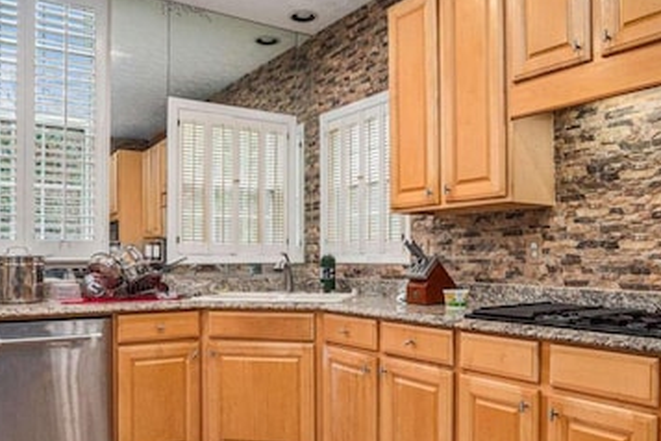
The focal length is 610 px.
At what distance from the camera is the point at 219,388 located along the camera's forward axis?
10.6 ft

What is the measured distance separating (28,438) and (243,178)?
80.0 inches

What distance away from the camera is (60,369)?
9.55 feet

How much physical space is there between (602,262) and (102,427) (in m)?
2.46

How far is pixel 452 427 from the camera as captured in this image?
233cm

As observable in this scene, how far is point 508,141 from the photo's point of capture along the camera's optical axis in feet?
8.57

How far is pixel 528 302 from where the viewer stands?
2.72 meters

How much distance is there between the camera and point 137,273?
3390mm

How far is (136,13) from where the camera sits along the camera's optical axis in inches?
152

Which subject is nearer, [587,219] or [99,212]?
[587,219]

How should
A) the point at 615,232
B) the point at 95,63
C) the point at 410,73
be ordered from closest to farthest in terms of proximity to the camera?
the point at 615,232 → the point at 410,73 → the point at 95,63

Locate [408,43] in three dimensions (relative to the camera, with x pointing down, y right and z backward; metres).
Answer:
(-0.87, 0.39, -3.12)

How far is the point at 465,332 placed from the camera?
7.50 ft

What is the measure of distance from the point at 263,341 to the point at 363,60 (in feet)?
6.17

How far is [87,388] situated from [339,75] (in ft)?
8.04

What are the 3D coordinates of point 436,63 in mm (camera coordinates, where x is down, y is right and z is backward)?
(-727, 496, -2934)

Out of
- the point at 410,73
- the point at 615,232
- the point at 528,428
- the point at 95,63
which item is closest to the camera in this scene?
the point at 528,428

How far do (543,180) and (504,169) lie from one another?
0.22 meters

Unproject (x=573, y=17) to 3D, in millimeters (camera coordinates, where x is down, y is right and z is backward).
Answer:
(-750, 904, -2332)

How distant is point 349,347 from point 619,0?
5.95 feet

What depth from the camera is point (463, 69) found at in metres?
2.79

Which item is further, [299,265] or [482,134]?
[299,265]

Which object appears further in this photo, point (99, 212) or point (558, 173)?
point (99, 212)
